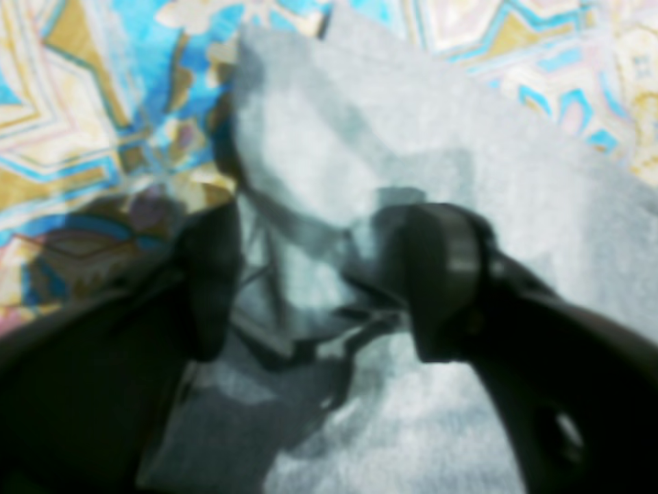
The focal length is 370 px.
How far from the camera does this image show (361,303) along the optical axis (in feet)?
0.399

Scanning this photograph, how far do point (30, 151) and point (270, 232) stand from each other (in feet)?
0.247

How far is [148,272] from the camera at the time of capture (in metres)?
0.078

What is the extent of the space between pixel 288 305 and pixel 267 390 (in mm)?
35

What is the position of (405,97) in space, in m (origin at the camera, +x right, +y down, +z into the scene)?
(0.026, -0.051, 0.126)

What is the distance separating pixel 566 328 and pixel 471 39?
117 millimetres

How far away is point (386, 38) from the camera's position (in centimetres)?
12.8

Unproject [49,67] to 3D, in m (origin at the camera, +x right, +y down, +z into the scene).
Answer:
(-0.083, -0.053, 0.111)

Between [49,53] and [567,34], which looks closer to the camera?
[49,53]

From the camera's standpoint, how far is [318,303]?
0.394 ft

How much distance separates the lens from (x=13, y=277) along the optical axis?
4.57 inches

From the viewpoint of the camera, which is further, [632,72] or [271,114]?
[632,72]

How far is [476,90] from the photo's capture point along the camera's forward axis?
13.4cm

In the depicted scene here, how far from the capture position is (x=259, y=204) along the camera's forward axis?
0.121 m

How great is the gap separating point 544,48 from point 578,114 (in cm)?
3.0

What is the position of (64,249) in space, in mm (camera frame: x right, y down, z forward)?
(-83, 1, 118)

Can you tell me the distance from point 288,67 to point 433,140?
5.3 centimetres

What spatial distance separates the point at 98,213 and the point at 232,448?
91mm

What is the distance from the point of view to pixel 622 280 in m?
0.132

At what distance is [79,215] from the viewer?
11.7 cm
